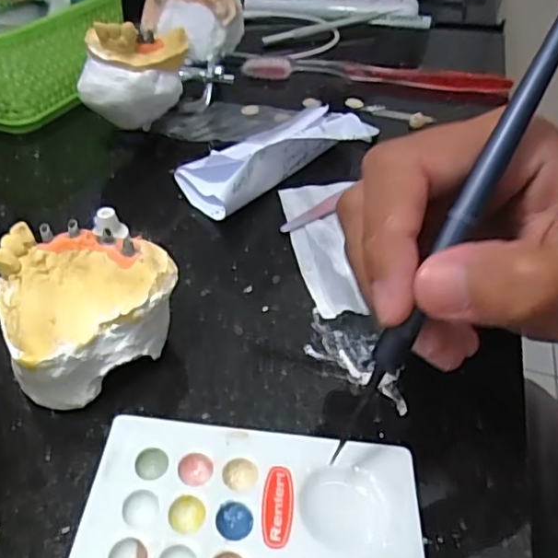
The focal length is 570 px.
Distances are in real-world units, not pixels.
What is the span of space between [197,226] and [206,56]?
17.3cm

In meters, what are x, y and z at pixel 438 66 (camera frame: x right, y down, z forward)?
(0.157, -0.211, 0.565)

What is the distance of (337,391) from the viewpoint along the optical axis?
8.42 inches

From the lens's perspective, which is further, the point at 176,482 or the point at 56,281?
the point at 56,281

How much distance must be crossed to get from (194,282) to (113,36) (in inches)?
5.35

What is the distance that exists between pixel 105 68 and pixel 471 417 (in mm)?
236

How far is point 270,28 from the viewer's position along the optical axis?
21.14 inches

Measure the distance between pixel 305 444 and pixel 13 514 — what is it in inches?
3.62

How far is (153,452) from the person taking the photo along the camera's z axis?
18.0 cm

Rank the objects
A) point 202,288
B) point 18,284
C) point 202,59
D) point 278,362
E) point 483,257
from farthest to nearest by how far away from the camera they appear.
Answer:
point 202,59, point 202,288, point 278,362, point 18,284, point 483,257

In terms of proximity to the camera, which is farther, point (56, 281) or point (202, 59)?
point (202, 59)

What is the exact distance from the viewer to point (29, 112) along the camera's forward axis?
1.126ft

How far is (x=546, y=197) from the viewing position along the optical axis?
17.1 centimetres

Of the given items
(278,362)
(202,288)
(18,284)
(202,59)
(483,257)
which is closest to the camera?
(483,257)

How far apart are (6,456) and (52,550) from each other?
0.122 ft

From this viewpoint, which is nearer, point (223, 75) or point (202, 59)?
point (223, 75)

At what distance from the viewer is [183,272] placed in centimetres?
25.8

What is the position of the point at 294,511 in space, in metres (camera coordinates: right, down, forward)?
(0.004, 0.065, 0.169)

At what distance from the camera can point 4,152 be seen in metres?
0.36

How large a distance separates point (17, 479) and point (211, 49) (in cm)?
31.3

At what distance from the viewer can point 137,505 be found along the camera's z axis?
16.8cm

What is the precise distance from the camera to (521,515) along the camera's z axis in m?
0.18

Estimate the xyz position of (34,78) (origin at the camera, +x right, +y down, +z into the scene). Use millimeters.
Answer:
(-155, -127, 338)
